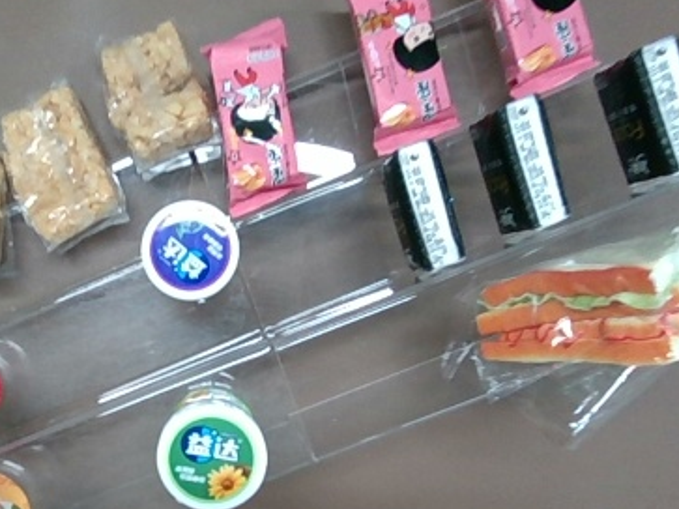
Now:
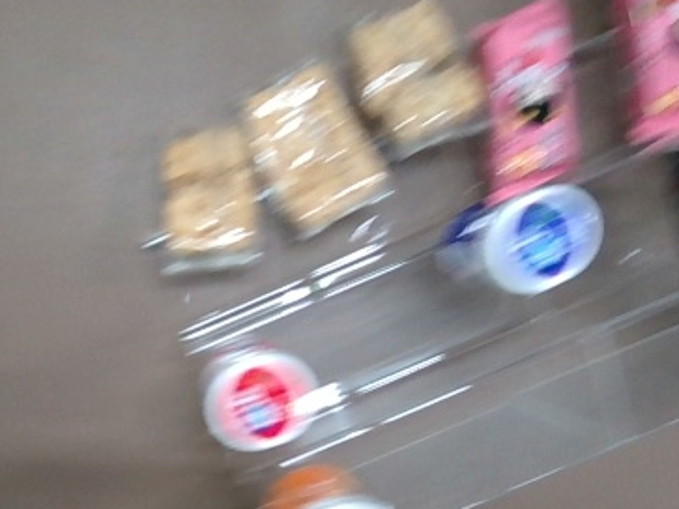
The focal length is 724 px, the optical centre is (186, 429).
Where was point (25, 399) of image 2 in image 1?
out of view
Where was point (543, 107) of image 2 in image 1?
[259, 126]
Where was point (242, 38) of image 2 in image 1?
[0, 61]
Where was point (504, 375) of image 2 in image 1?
[274, 394]
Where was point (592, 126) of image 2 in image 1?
[351, 145]
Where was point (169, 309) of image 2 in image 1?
out of view
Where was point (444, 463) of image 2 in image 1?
hidden
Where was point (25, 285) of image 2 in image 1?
out of view
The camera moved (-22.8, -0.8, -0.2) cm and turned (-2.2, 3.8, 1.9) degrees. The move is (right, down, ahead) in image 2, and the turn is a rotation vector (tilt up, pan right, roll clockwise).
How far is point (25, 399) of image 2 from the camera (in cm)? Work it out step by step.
Same point in image 1: out of view, so can't triangulate
Depth by eye ≈ 57.9 cm
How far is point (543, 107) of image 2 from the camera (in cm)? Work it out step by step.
Same point in image 1: (259, 126)
Lens distortion: small
Corrected for the turn = (259, 126) rotated by (2.2, -3.8, -1.9) degrees = (201, 93)
Disparity in x = 201 - 543 = -342 px
Pixels from centre = 201 - 186 = 15 px
Depth = (focal length * move right - pixels from centre * move ahead) / disparity = (724 * (-22.8) - 15 * (-0.2)) / (-342) = (-16507.2 - (-3)) / (-342) = -16504.2 / (-342) = 48.3 cm
